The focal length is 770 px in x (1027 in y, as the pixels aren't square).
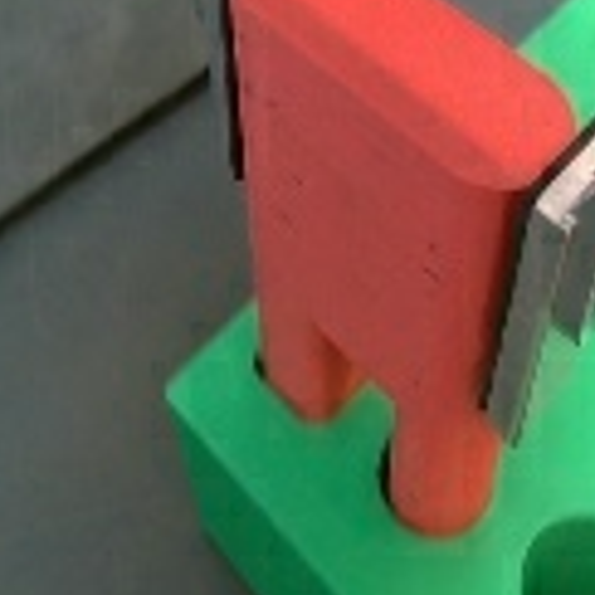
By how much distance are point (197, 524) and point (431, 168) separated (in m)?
0.14

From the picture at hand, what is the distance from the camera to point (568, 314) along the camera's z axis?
116 mm

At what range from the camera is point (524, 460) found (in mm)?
175

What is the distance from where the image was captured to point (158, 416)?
0.834ft

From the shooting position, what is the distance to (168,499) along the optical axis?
9.31 inches

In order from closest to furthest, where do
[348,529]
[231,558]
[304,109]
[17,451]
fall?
1. [304,109]
2. [348,529]
3. [231,558]
4. [17,451]

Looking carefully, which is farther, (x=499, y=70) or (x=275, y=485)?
(x=275, y=485)

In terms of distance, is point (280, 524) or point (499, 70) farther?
point (280, 524)

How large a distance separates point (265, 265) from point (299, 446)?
0.04 m

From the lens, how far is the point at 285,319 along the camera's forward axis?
174 mm

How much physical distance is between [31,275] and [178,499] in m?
0.10

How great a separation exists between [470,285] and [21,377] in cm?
19.1

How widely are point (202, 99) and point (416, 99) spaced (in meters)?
0.24

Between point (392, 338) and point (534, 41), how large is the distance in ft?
0.47

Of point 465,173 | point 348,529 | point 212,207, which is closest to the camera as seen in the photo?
point 465,173

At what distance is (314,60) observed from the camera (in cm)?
13.0

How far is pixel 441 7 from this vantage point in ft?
0.43

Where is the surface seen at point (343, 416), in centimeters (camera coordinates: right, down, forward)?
(1.2, 2.2, 18.7)

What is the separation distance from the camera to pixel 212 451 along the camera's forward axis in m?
0.19

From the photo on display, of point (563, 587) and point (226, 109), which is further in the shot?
point (563, 587)

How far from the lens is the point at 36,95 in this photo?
317 mm

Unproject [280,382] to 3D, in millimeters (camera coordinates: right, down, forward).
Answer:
(-4, 16, 187)

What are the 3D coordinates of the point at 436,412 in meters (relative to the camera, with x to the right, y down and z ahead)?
(0.027, 0.017, 0.146)
